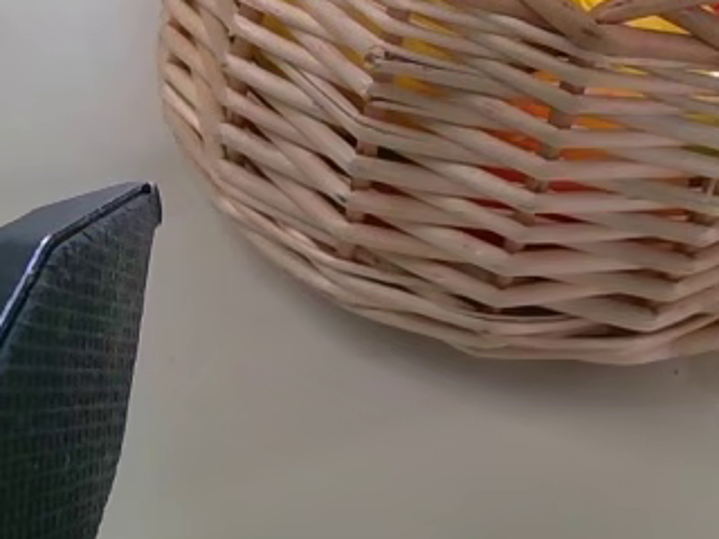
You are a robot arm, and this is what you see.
Given the point at (594, 268) and the point at (668, 99), return the one closer to the camera.
point at (668, 99)

Tell me how much more distant the point at (441, 23) is than the point at (21, 501). Use centimeters. A rough figure will do. Just the number.
8

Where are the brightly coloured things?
They are inside the wicker basket.

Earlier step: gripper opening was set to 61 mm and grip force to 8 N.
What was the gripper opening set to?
61 mm

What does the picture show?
It shows a close view of a woven basket with colourful contents on a pale surface, with a dark gripper finger at the left.

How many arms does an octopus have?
Eight arms

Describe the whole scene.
A light wicker basket sits on a plain pale surface, with yellow, orange and red things showing through the gaps in its weave. A dark, textured gripper finger reaches in from the left edge.

